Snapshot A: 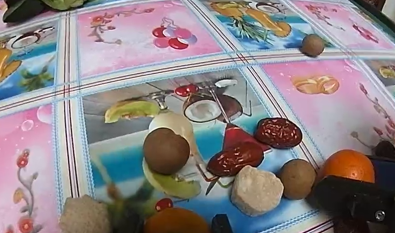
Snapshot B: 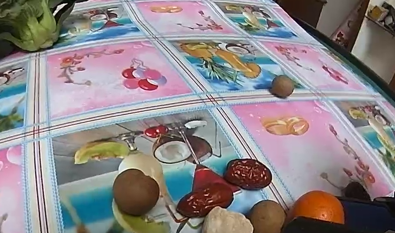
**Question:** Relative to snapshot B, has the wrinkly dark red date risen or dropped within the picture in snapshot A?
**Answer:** risen

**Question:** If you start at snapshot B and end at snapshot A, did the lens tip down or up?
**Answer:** down

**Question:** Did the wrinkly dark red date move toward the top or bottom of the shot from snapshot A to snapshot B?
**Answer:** bottom

